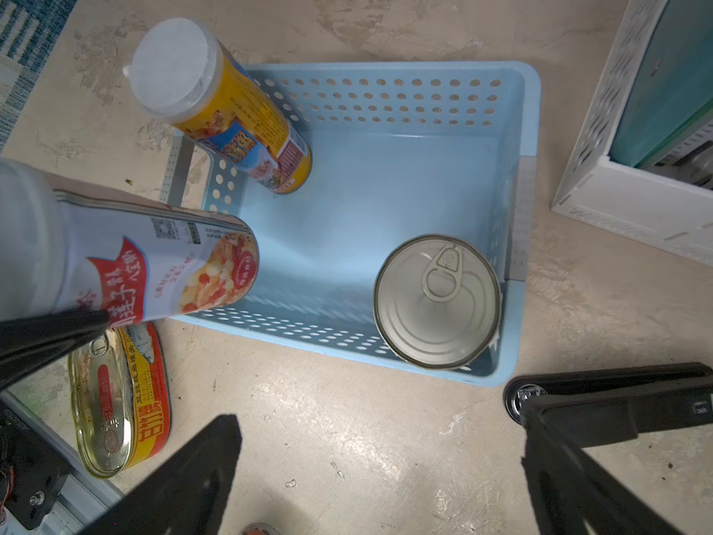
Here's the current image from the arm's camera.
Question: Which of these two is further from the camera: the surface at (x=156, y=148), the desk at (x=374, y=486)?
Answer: The surface at (x=156, y=148)

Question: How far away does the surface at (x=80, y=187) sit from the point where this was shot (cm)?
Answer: 14.2 centimeters

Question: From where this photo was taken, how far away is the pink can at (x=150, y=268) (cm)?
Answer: 15.8 centimeters

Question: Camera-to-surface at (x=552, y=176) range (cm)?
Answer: 26.5 centimeters

